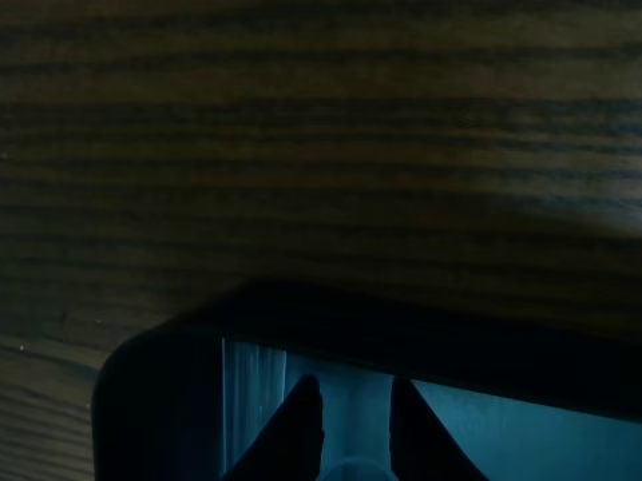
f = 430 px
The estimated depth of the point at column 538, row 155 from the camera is 0.10 m.
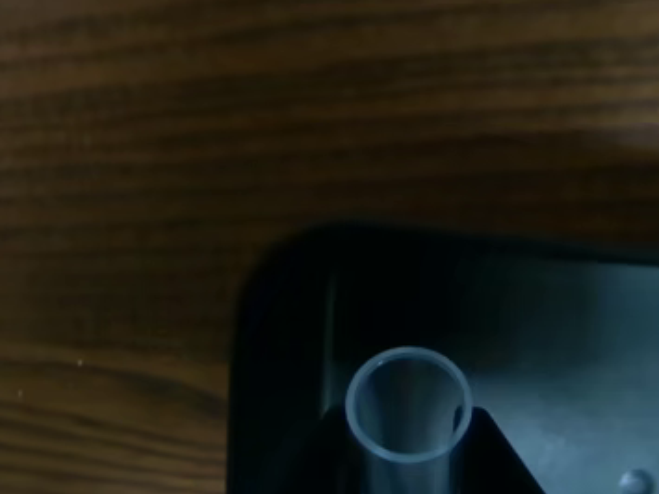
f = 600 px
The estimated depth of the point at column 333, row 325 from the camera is 0.16 m.
